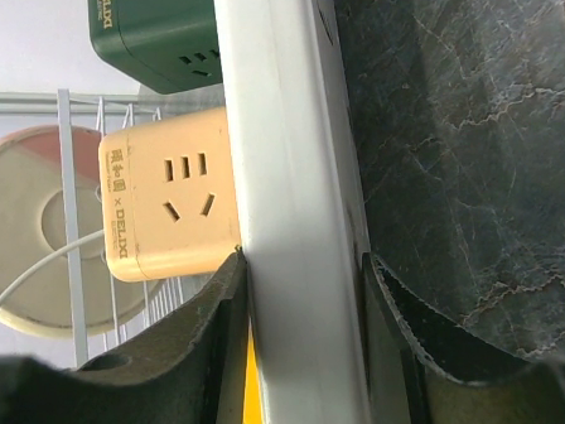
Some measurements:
Between the surface at x=309, y=178 and the surface at x=43, y=295, which is nearer the lens?
[A] the surface at x=43, y=295 [B] the surface at x=309, y=178
=> B
I'd like to know which is nearer the camera: the surface at x=72, y=362 or the surface at x=344, y=282.
[A] the surface at x=344, y=282 [B] the surface at x=72, y=362
=> A
camera to the surface at x=534, y=85 longer than camera to the surface at x=481, y=306?
[A] No [B] Yes
=> A
